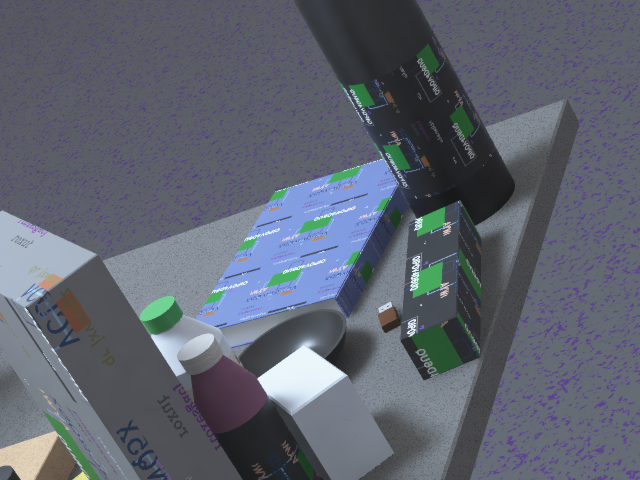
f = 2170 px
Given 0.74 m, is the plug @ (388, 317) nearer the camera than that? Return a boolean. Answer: false
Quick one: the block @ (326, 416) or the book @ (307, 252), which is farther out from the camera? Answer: book
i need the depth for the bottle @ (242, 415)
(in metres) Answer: 1.52
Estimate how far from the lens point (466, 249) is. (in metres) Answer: 1.72
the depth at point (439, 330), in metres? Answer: 1.61
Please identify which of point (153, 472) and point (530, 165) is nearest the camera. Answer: point (153, 472)
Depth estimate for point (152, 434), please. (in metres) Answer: 1.38
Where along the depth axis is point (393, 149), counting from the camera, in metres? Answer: 1.79
